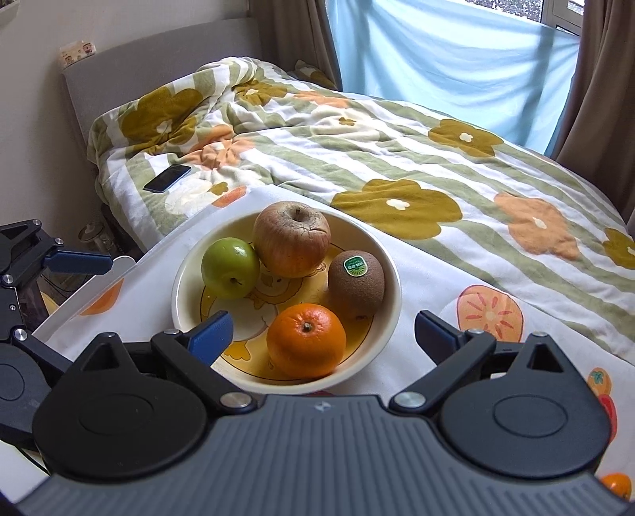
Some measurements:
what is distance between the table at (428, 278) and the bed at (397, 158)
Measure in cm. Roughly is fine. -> 65cm
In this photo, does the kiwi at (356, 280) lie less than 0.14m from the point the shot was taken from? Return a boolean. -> False
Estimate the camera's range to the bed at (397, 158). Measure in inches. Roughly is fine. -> 34in
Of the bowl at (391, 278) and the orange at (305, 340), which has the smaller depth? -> The orange
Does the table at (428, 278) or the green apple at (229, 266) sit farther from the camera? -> The table
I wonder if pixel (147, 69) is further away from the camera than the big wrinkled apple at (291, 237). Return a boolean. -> True
